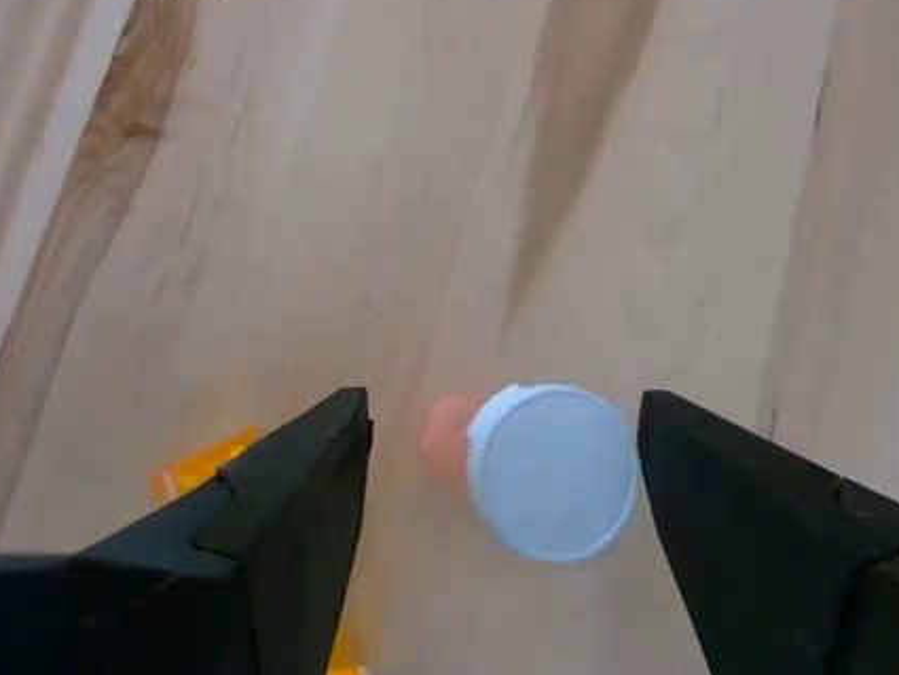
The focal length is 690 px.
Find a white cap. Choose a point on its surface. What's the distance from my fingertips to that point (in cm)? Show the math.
Where the fingertips would meet: pixel (518, 424), depth ≈ 11.0 cm
White cap: pixel (551, 466), depth ≈ 9.0 cm
Forward = object depth - fingertip depth = 9.0 - 11.0 = -2.0 cm
Right of the fingertips ≈ 0.2 cm
Down from the fingertips ≈ 0.2 cm
Total distance = √(forward² + right² + down²) = √((-2.0)² + 0.2² + 0.2²) = 2.0 cm
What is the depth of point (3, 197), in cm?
14.5
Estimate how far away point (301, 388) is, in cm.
15.5
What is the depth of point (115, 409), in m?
0.15
